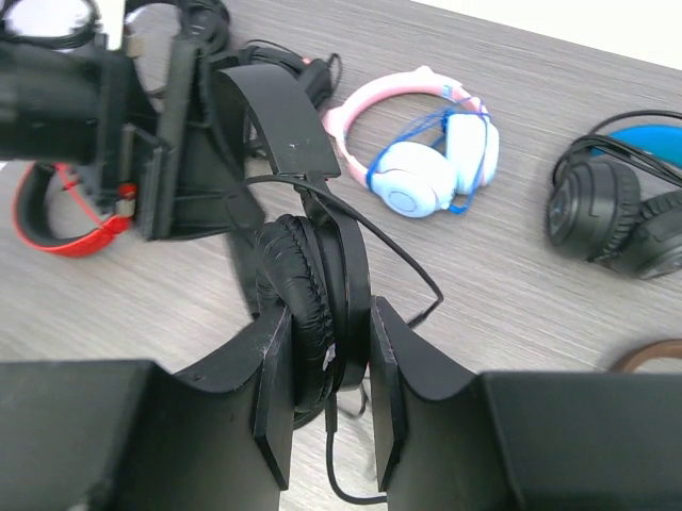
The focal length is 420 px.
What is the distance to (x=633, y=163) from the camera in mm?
429

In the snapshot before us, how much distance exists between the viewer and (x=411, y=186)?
432 millimetres

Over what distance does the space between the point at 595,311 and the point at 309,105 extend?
0.399 metres

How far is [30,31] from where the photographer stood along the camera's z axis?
0.199 metres

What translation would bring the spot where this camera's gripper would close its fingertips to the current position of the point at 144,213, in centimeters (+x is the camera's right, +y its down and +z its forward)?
(-9.8, -3.9, 6.1)

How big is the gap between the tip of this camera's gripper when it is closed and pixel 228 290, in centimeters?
35.5

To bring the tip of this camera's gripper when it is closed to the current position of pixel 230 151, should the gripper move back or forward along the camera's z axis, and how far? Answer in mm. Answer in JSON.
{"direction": "forward", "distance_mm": 80}

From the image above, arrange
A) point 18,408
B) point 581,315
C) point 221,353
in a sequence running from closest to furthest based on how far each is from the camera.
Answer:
1. point 18,408
2. point 221,353
3. point 581,315

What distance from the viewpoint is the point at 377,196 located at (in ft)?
1.662

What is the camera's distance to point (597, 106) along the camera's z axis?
1.725 feet

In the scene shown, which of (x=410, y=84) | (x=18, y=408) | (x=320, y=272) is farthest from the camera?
(x=410, y=84)

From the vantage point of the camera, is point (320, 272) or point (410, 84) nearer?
point (320, 272)

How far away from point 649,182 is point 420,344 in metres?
0.444

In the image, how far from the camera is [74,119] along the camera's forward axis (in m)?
0.199

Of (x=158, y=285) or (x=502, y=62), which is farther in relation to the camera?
(x=502, y=62)

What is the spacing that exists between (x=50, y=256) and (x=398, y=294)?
0.434m

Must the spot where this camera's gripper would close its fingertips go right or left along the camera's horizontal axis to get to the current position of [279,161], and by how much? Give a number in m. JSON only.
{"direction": "left", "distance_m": 0.020}

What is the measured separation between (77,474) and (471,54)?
65.1 cm

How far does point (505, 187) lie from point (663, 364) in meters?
0.241

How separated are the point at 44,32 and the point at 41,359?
402 mm

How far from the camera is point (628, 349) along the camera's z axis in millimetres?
416

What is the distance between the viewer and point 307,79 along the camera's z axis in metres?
0.496

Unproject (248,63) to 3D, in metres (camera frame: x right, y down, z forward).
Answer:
(-0.117, -0.239, 0.518)

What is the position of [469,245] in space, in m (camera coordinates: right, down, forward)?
(0.143, -0.011, 0.472)

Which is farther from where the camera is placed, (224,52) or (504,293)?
(224,52)

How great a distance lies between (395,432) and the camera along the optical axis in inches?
2.63

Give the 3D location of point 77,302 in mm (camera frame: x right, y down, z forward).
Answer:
(-315, 57, 491)
